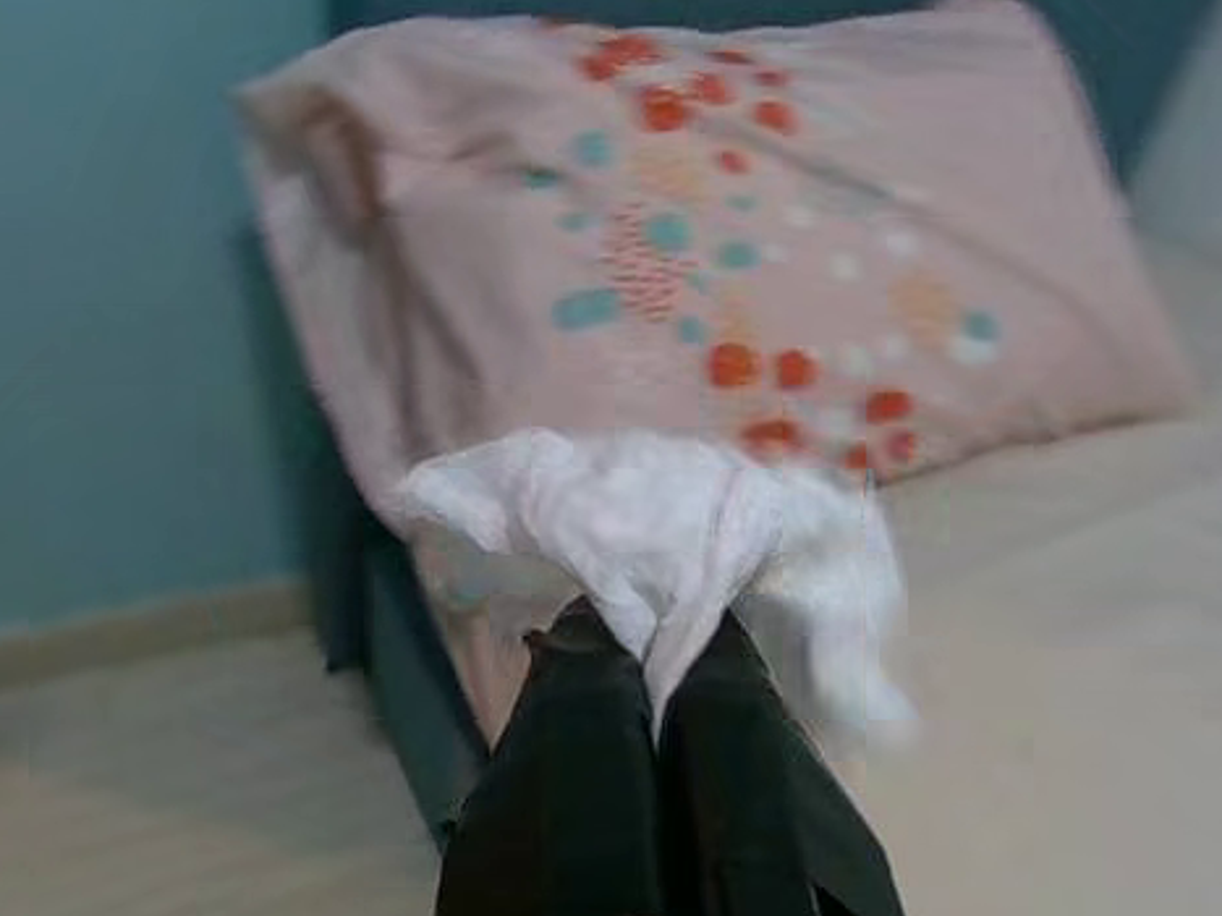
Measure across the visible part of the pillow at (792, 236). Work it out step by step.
True span ≈ 62.5 cm
Edges: (282, 277), (1124, 211)
Span in pixels = √((1124 − 282)² + (277 − 211)²) = 845 px
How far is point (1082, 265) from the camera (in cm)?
76.0
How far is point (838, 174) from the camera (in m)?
0.689
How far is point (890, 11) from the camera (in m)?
0.869
